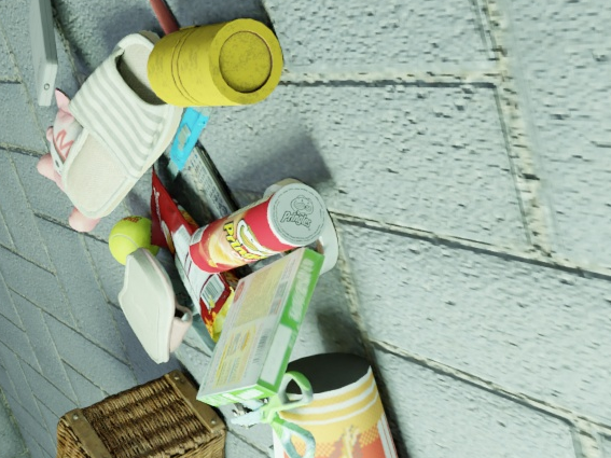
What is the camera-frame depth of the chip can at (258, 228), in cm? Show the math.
Edges: (189, 250), (325, 206)
Actual size parallel to the image plane ≈ 13.2 cm
Size in pixels = √((325 - 189)² + (250 - 206)²) = 143 px
Focal length ≈ 990 px
Depth = focal length × actual size / size in pixels = 990 × 13.2 / 143 = 91.4 cm
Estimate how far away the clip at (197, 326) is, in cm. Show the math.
Edges: (172, 278), (210, 353)
Actual size parallel to the image plane ≈ 10.3 cm
Size in pixels = √((210 - 172)² + (353 - 278)²) = 84 px
Depth = focal length × actual size / size in pixels = 990 × 10.3 / 84 = 121.4 cm
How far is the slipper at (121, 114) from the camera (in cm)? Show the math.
Edges: (149, 32), (89, 218)
Actual size parallel to the image plane ≈ 21.2 cm
Size in pixels = √((149 - 89)² + (218 - 32)²) = 195 px
Depth = focal length × actual size / size in pixels = 990 × 21.2 / 195 = 107.6 cm
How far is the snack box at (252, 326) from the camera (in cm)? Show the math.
Edges: (290, 252), (236, 403)
Actual size parallel to the image plane ≈ 14.8 cm
Size in pixels = √((290 - 236)² + (403 - 252)²) = 160 px
Depth = focal length × actual size / size in pixels = 990 × 14.8 / 160 = 91.6 cm
